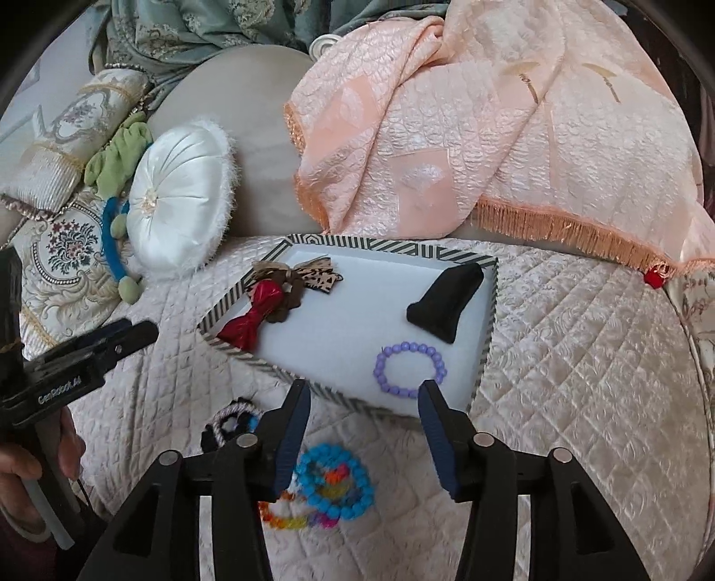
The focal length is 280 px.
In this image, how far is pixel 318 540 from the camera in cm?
15.7

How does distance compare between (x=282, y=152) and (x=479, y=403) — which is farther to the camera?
(x=282, y=152)

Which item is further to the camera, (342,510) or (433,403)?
(342,510)

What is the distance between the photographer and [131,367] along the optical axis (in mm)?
334

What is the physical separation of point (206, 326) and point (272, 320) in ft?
0.312

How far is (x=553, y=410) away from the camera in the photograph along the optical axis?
197mm

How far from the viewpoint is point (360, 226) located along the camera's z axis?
460mm

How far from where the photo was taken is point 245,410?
233mm

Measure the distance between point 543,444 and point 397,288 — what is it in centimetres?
24.7

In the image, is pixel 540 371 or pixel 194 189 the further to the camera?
pixel 194 189

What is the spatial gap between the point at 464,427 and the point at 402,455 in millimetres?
145

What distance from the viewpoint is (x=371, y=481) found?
0.631ft

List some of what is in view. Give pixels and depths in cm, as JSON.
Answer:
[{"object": "tray", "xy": [404, 248], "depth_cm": 36.4}]

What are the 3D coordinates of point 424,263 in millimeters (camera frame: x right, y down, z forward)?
(88, -74, 364)

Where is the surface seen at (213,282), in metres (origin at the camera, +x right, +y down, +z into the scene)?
(-0.275, -0.066, 0.465)

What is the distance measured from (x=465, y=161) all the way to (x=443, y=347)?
0.840 feet

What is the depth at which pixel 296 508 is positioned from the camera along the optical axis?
17.9 centimetres

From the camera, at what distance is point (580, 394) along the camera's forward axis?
198 mm
